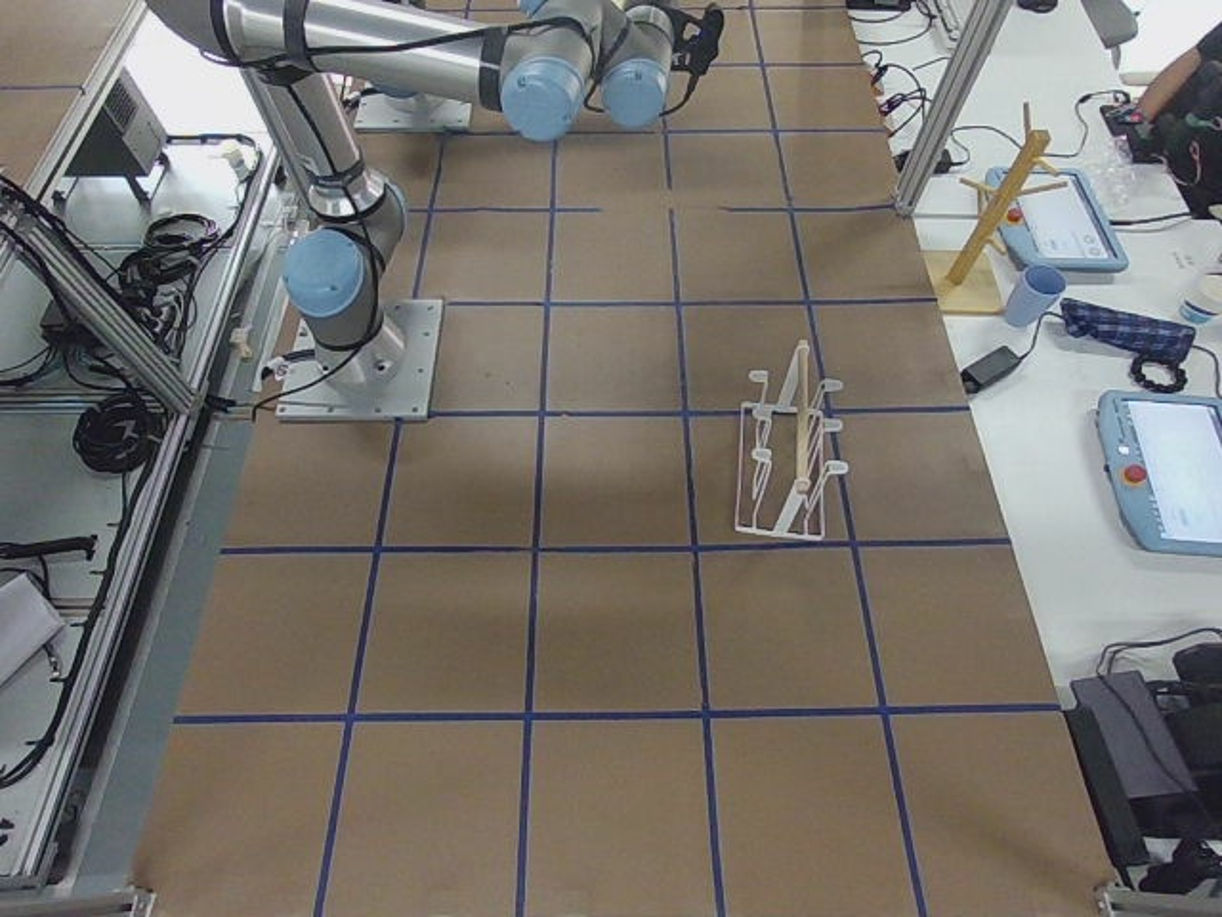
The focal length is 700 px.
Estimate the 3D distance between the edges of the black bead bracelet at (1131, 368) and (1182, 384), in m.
0.089
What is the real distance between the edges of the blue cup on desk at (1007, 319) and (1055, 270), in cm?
12.1
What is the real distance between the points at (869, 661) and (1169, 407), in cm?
75.8
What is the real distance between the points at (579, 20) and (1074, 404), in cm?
109.0
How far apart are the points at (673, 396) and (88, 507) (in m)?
1.611
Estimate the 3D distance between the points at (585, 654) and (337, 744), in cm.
34.6
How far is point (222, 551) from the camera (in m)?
1.062
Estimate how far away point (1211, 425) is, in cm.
121.3
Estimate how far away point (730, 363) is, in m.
1.228
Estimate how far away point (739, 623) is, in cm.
100.3
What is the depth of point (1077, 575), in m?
1.117
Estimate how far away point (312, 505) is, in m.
1.097
